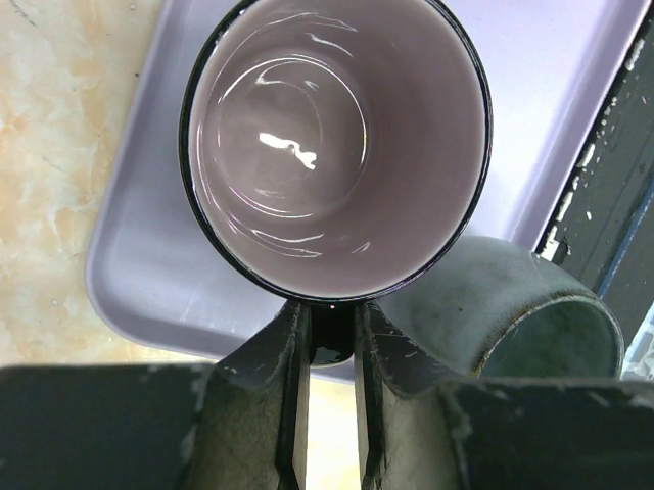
How much is the distance from the spot at pixel [477, 312] to the purple-grey mug at [337, 153]?
Answer:
8.8 centimetres
How much is the distance from the spot at pixel [285, 138] to the spot at pixel [41, 135]?
Answer:
9.7 centimetres
How much is the distance from the spot at pixel [99, 35] to the spot at pixel [226, 139]?
Answer:
6.5 centimetres
How much is the distance from the spot at pixel [502, 319] to the spot at pixel [410, 348]?
Answer:
6.9 centimetres
Say which is more distant from the camera: the spot at pixel [477, 312] or the purple-grey mug at [337, 153].
Answer:
The purple-grey mug at [337, 153]
Let me know the depth of the spot at pixel [502, 319].
Answer:
14.2 centimetres
